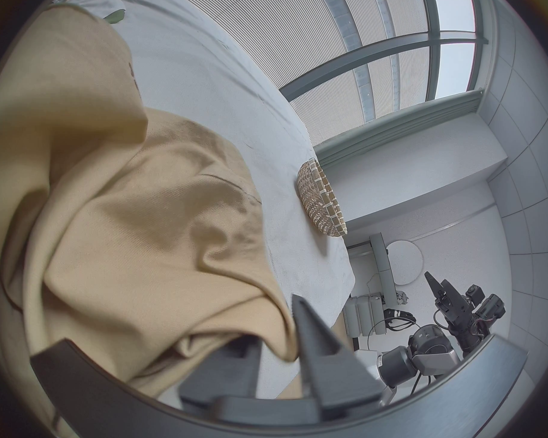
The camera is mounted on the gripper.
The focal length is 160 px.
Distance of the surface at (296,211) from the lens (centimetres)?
39.4 cm.
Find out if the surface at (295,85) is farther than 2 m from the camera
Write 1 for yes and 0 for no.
0
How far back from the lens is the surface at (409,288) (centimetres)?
164.4 cm.
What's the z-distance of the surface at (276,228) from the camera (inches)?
11.6 in.
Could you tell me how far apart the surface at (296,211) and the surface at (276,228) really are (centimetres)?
11.8 cm.
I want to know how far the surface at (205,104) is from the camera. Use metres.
0.223 m.
